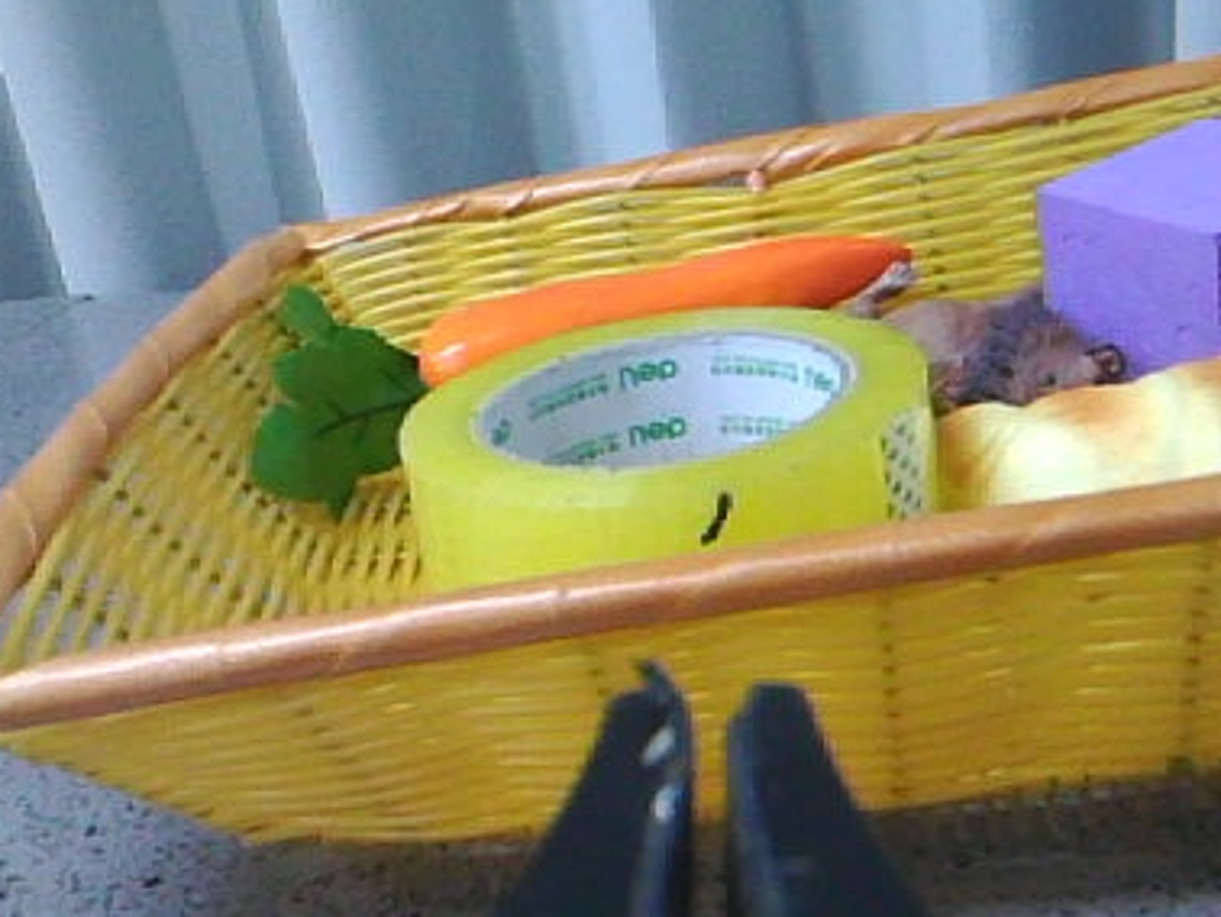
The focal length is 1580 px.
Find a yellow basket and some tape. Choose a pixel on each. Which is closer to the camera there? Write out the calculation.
Yellow basket: at (211, 647), depth ≈ 22.6 cm
Tape: at (541, 476), depth ≈ 29.5 cm
Depths: 22.6 < 29.5
Closer: yellow basket
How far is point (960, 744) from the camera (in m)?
0.252
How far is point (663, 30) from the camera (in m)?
0.664
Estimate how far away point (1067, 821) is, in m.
0.266
